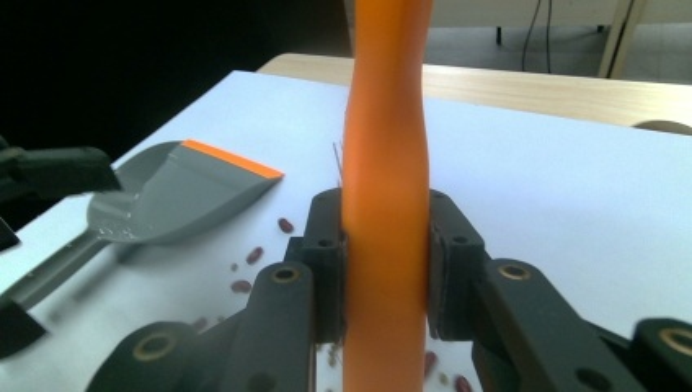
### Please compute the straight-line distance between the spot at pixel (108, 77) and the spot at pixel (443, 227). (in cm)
94.2

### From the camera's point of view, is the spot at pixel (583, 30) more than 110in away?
no

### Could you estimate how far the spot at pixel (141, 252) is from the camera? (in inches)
13.1

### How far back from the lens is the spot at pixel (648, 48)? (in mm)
1283

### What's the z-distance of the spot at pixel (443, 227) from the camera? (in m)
0.081

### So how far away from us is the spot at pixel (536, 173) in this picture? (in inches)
11.0

